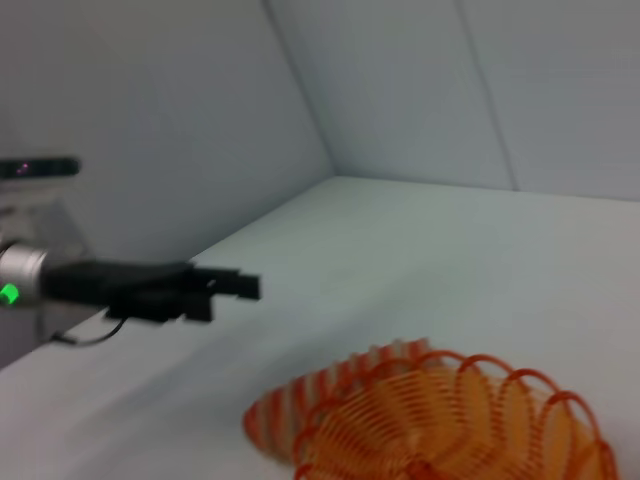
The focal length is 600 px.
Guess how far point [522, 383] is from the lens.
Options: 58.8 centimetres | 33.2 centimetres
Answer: 33.2 centimetres
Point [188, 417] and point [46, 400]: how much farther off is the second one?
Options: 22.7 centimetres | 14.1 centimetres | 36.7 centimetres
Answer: 14.1 centimetres
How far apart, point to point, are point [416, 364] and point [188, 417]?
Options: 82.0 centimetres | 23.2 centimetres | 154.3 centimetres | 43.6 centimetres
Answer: 23.2 centimetres
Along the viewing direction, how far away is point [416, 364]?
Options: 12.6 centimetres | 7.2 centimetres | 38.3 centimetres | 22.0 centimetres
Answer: 38.3 centimetres
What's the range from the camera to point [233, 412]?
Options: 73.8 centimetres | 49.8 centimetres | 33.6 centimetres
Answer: 49.8 centimetres
